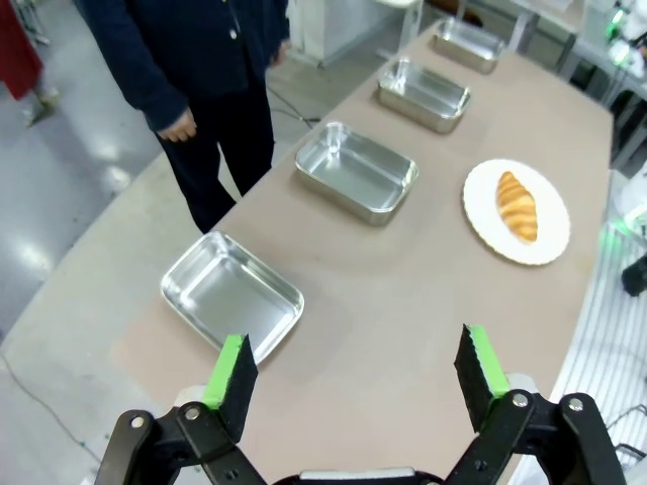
Physically speaking, which is wider, the tray at pixel x=223, y=290 or the bread? Format: JSON
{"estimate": "tray"}

Which vertical direction in the frame gets the tray at pixel x=223, y=290 over to the white plate at pixel x=479, y=189? Format: JSON
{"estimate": "up"}

Given that the tray at pixel x=223, y=290 won't move, must the bread go left or right to reach it? Format: JSON
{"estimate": "left"}

vertically in the picture, does the tray at pixel x=223, y=290 go down or up to reach the bread? Format: JSON
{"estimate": "up"}

Horizontally in the photo, is the path from the tray at pixel x=223, y=290 to the white plate at pixel x=479, y=189 to the right or to the left? Format: JSON
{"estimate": "right"}

